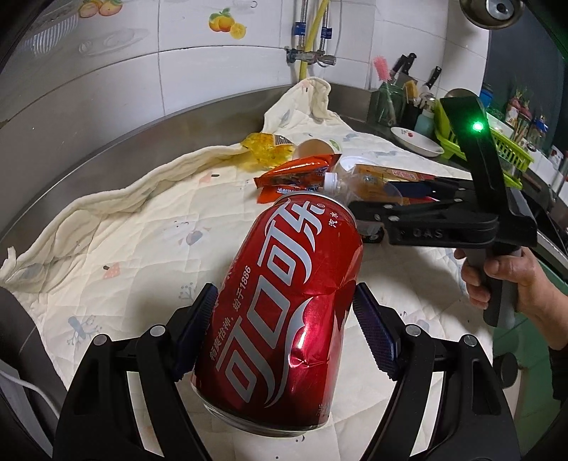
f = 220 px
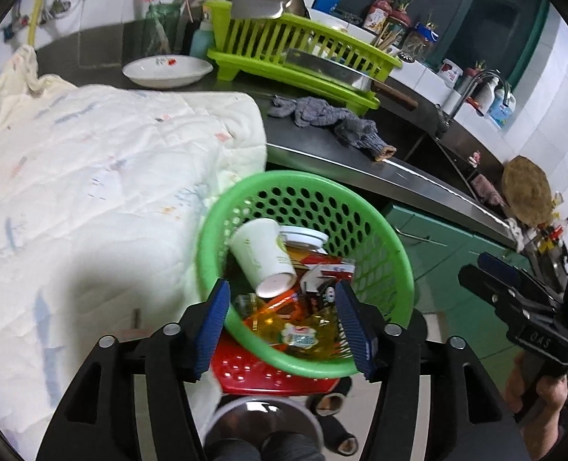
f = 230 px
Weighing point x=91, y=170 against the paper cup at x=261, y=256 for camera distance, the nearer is point x=91, y=170.
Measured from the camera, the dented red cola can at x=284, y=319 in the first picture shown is 8 centimetres away.
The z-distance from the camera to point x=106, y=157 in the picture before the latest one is 20 centimetres.
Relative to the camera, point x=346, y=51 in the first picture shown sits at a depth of 56 centimetres.
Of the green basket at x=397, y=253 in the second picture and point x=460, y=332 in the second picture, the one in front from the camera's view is the green basket at x=397, y=253 in the second picture.
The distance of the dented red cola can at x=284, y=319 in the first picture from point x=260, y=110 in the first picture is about 47 centimetres.
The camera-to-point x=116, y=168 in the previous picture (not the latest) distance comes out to 22 centimetres.
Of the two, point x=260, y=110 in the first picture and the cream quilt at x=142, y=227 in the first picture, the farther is point x=260, y=110 in the first picture.
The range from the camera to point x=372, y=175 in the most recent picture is 34 centimetres.
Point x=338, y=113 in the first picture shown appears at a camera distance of 72 centimetres.
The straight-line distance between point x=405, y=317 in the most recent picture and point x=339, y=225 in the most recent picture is 19 centimetres.
